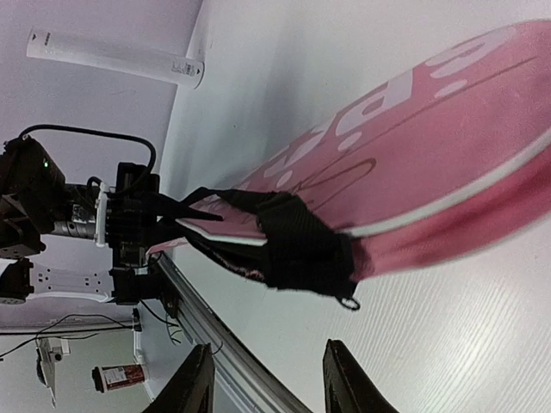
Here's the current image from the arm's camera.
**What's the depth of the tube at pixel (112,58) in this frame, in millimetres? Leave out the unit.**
482

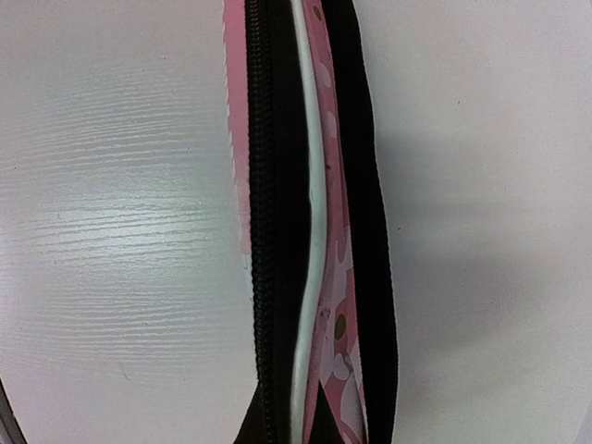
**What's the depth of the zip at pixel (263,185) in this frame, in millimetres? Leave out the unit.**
62

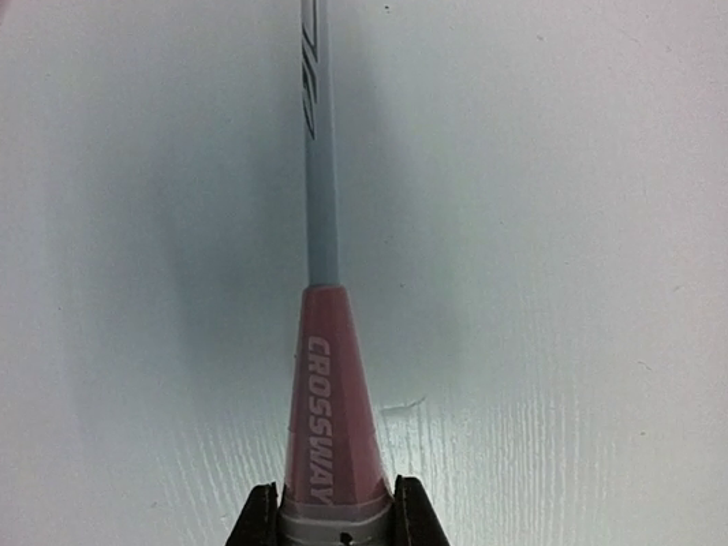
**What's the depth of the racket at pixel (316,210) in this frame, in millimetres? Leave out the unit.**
179

